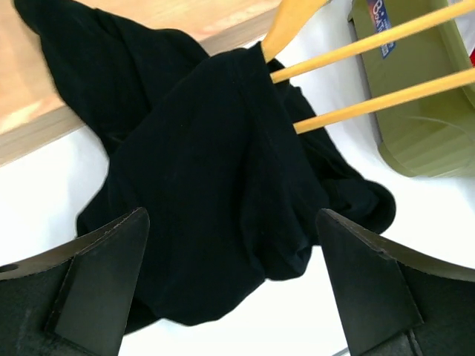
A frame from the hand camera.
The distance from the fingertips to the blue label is 16.1 inches.
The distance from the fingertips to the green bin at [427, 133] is 11.7 inches.
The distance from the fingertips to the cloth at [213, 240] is 3.9 inches.
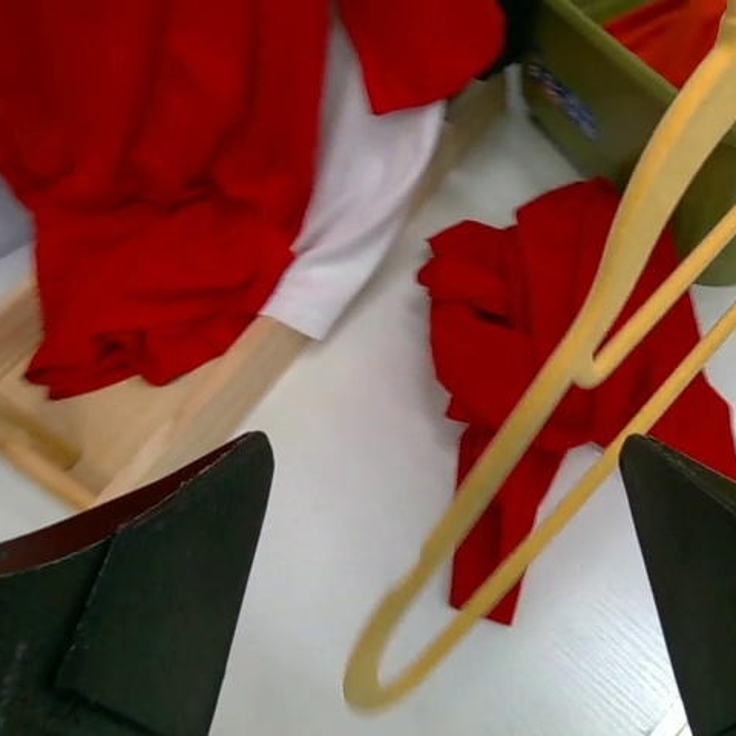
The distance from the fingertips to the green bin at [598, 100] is 16.5 inches.
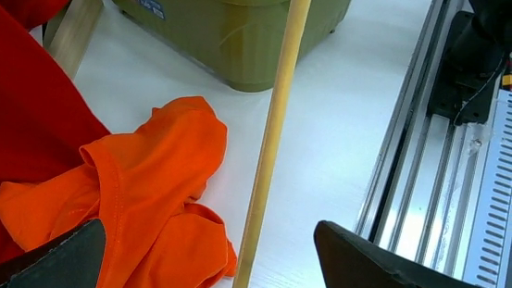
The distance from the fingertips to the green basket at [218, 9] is 11.9 inches.
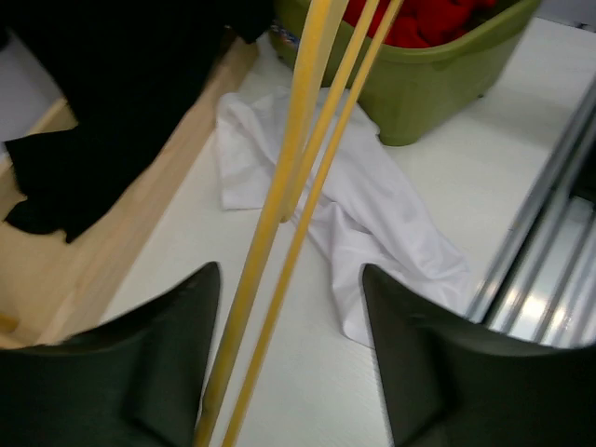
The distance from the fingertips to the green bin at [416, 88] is 13.3 inches.
